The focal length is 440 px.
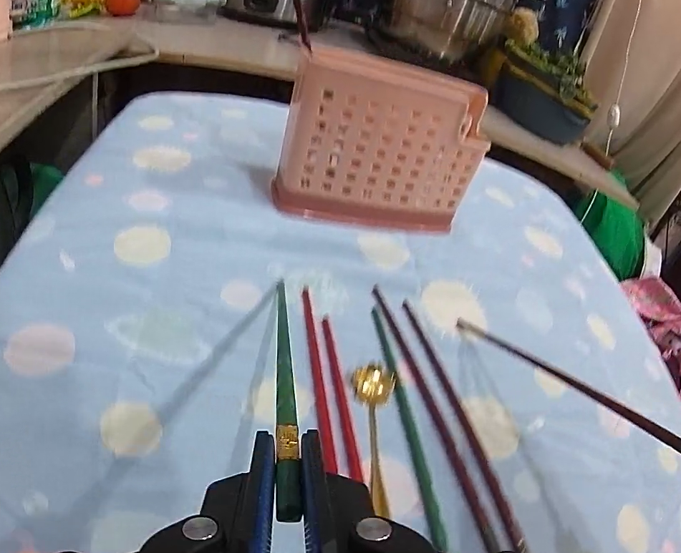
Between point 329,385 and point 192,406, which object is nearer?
point 192,406

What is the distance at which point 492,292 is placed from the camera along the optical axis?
39.8 cm

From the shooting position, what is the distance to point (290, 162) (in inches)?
14.68

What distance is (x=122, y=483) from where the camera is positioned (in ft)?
0.611

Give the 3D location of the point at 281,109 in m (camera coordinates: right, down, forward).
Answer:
(-0.078, -0.239, 0.591)

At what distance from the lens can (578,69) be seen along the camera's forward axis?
2.435ft

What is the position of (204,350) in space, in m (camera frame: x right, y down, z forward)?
(-0.085, 0.046, 0.264)

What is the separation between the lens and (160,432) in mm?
215

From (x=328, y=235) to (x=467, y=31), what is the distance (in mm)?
695

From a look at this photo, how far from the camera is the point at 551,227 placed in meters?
0.568

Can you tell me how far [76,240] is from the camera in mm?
298

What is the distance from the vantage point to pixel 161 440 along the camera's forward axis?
212mm

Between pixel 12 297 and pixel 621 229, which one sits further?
pixel 621 229

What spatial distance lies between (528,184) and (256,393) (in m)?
0.605

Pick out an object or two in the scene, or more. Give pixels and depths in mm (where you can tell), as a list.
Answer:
- gold spoon [372, 394]: 272 mm
- pink perforated basket [379, 151]: 373 mm
- green chopstick [284, 358]

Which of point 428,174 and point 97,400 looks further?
point 428,174

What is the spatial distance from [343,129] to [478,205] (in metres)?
0.249

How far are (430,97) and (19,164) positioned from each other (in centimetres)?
56.9
